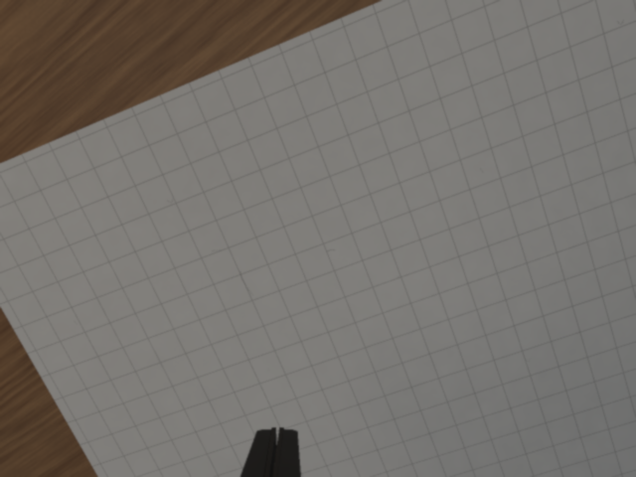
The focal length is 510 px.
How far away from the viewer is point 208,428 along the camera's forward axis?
220mm

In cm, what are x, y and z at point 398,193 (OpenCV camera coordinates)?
(3.0, -1.7, 19.2)

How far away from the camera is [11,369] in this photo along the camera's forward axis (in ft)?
0.711

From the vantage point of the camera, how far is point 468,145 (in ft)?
0.613

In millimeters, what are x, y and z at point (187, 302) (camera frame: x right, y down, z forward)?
(-53, 26, 206)

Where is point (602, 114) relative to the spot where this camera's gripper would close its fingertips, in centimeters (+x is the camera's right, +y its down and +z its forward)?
(11.1, -9.2, 6.1)

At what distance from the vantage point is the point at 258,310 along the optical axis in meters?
0.206

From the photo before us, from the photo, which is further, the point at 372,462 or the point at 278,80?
the point at 372,462

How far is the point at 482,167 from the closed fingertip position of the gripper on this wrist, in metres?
0.122

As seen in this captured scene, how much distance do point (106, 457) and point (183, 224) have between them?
0.113m

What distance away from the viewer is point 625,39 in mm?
176

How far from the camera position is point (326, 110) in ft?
0.608

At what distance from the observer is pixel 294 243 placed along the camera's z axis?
0.651 ft

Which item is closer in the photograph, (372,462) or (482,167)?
(482,167)

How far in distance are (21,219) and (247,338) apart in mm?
100

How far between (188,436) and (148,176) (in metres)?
0.113

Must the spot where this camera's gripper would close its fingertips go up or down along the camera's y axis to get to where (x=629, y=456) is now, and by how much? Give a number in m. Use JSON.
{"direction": "down", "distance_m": 0.045}

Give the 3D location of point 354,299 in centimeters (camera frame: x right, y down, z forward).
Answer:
(1.4, 2.4, 20.3)

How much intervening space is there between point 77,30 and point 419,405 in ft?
0.640

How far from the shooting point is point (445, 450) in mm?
219

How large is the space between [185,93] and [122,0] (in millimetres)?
37

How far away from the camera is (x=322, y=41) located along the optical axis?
0.589 ft

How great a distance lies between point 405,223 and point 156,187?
0.096 meters
